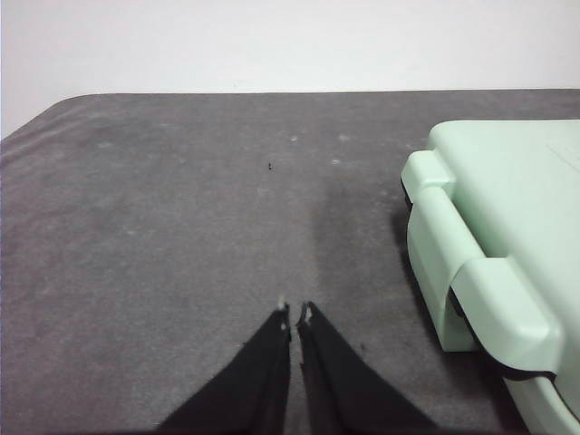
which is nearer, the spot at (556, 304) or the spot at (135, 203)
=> The spot at (556, 304).
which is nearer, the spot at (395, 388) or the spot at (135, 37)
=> The spot at (395, 388).
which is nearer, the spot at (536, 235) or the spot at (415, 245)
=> The spot at (536, 235).
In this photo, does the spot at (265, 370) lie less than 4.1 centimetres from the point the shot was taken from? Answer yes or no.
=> No.
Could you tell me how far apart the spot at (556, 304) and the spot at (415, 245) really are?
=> 11.2 centimetres.
